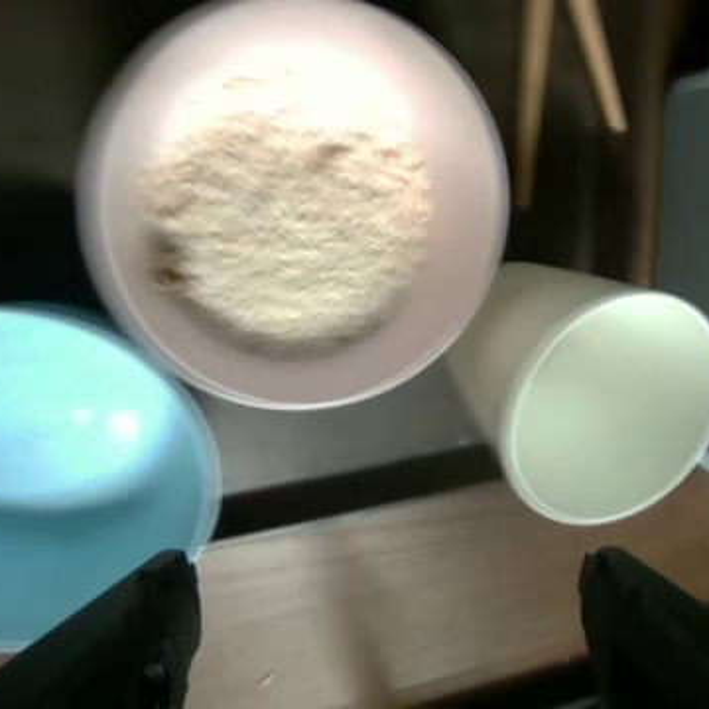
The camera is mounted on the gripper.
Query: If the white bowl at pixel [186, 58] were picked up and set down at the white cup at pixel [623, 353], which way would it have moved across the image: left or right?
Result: right
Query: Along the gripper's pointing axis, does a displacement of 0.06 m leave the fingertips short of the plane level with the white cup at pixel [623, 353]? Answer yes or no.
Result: yes
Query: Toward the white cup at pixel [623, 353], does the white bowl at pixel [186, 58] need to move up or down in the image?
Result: down
